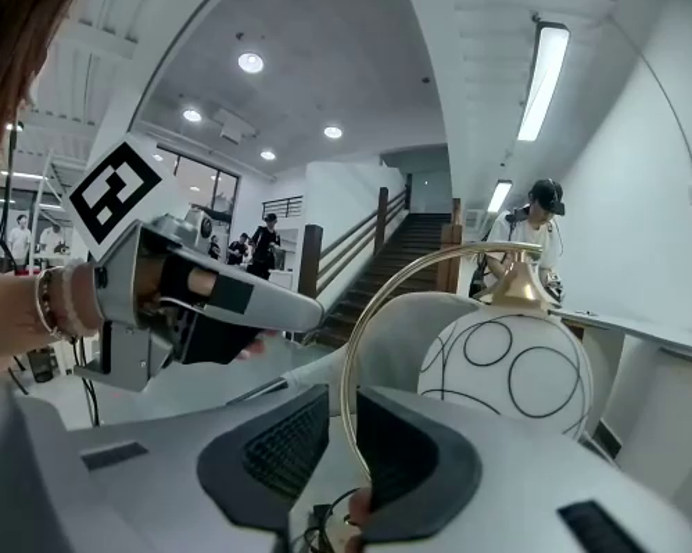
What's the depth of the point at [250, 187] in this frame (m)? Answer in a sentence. The camera is separated from the point at [250, 187] by 7.08m.
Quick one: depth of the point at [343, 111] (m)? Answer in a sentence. Along the camera's viewing axis, the point at [343, 111] is 4.65m out.
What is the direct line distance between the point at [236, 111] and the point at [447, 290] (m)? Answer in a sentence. A straight line from the point at [236, 111] to the point at [447, 290] would be 6.70m long.
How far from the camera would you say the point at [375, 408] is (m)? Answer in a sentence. In camera coordinates, the point at [375, 408] has a depth of 0.08m.
